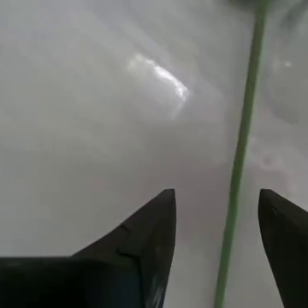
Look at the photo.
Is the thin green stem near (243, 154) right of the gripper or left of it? right
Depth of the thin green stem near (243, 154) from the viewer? 0.120 m
